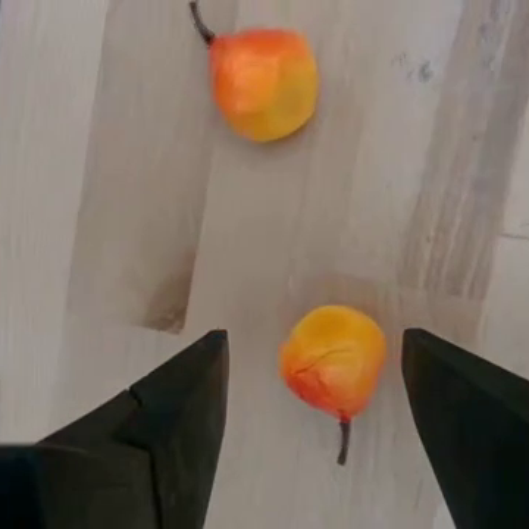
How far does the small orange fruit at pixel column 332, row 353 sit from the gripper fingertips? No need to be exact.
1 inch.
